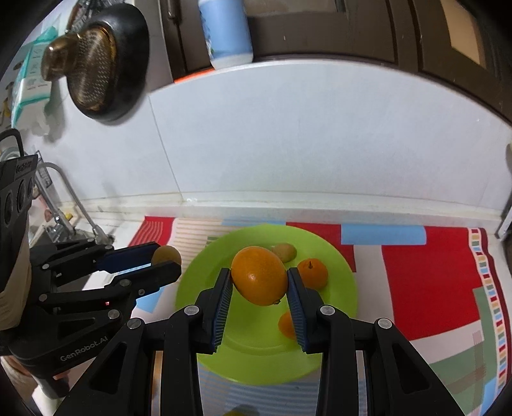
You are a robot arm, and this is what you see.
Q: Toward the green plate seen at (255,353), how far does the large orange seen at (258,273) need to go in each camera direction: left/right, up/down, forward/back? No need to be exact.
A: Left: 0 centimeters, down: 11 centimeters, forward: 7 centimeters
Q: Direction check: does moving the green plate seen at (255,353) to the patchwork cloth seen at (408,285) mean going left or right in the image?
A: Right
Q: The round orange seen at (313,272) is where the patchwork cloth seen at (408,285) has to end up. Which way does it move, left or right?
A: Left
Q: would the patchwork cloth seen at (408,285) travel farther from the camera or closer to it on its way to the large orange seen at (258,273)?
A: Closer
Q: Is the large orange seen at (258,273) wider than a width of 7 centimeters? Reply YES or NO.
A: NO
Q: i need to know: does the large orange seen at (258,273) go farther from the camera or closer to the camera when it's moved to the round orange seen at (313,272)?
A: Farther
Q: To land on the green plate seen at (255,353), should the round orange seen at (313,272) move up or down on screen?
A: Down
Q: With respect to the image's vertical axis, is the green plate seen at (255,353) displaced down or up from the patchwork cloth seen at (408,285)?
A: Down
